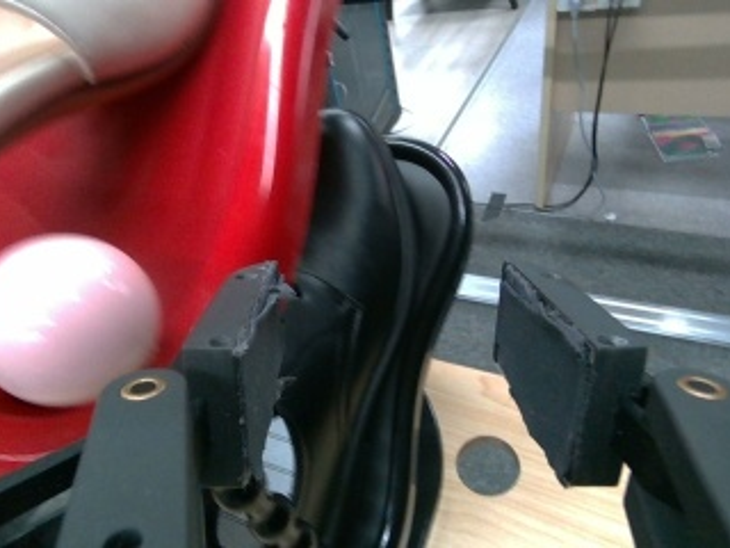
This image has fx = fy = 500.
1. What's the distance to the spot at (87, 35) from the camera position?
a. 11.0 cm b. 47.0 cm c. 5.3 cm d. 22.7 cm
a. 11.0 cm
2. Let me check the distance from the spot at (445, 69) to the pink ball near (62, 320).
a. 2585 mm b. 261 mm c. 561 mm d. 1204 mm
a. 2585 mm
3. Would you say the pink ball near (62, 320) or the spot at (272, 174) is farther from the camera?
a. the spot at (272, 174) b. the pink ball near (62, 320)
a. the spot at (272, 174)
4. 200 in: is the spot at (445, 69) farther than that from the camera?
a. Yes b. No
b. No
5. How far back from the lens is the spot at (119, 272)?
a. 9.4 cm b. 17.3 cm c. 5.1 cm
a. 9.4 cm
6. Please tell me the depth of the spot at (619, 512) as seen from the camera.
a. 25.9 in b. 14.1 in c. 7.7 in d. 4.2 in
b. 14.1 in
